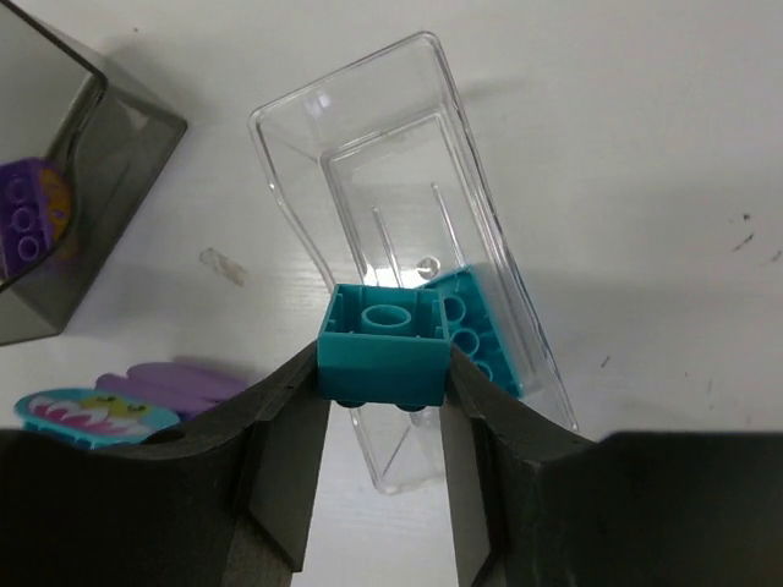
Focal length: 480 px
Determine whether the teal brick at [385, 343] is within 60mm of the end-effector fingertips. Answer: Yes.
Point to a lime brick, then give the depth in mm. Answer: I'd need a view that shows the lime brick, and this one doesn't.
